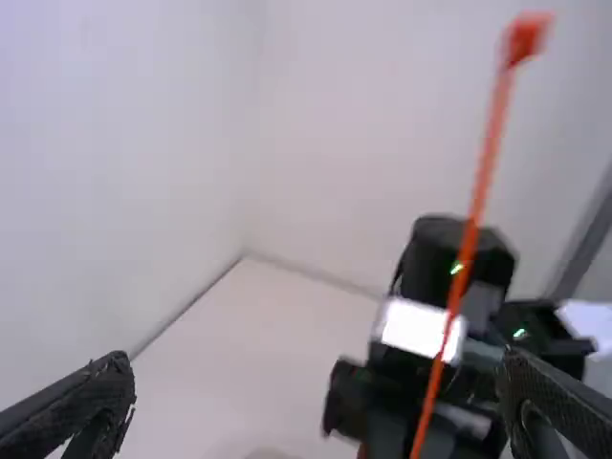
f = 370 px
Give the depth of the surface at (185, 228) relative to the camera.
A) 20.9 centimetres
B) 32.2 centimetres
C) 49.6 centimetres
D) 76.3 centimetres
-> D
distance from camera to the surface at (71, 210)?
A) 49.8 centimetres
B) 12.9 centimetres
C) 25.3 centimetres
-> A
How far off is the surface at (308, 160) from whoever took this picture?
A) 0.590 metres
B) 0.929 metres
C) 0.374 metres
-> B
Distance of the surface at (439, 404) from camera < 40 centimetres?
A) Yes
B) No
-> A
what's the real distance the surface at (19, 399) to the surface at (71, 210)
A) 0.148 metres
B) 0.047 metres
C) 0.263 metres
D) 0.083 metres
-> C
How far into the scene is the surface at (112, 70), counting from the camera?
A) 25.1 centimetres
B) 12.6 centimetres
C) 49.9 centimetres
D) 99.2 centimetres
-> C
